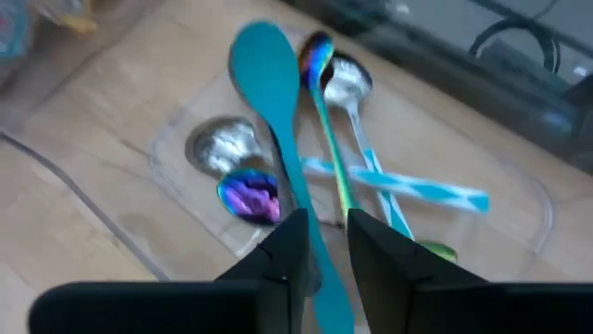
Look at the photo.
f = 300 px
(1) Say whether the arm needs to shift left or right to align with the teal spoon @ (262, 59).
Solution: left
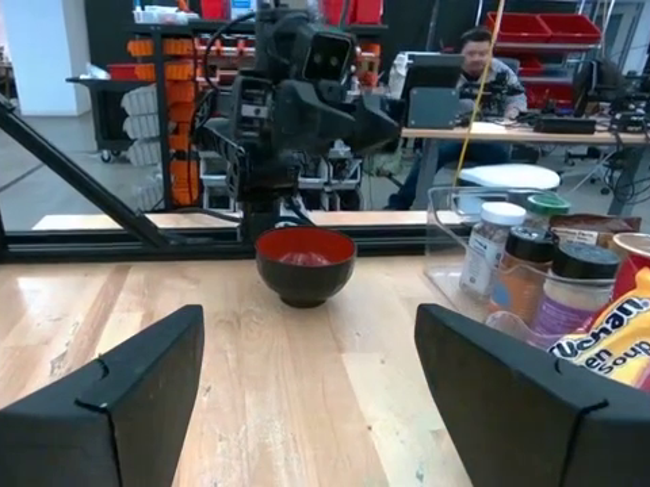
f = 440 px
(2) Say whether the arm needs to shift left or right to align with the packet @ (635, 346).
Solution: right
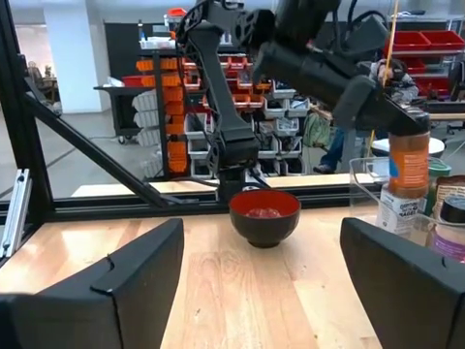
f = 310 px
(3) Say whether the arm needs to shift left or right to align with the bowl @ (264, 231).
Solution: right
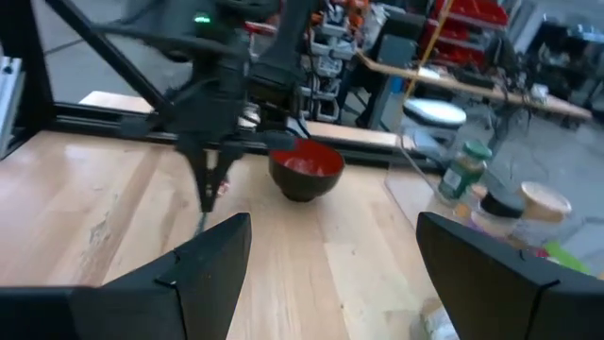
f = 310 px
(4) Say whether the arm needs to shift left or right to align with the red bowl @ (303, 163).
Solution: left
